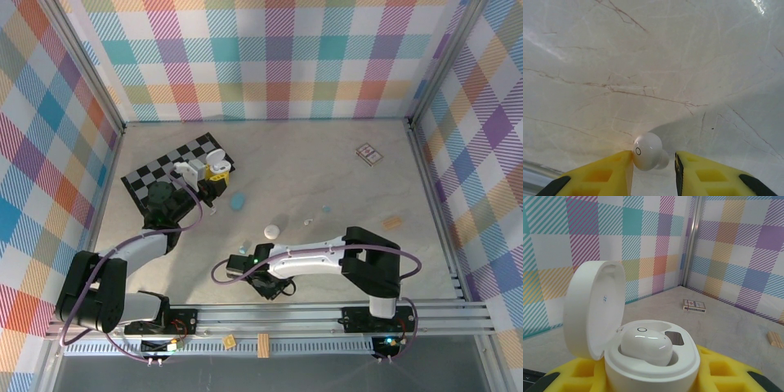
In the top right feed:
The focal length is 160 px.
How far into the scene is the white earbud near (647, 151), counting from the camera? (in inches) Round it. 3 inches
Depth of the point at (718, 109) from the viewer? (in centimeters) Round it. 9 centimeters
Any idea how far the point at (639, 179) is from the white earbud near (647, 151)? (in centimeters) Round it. 4 centimeters
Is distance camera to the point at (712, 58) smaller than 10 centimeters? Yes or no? yes
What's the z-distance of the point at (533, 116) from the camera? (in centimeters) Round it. 8 centimeters
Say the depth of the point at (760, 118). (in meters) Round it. 0.10 meters
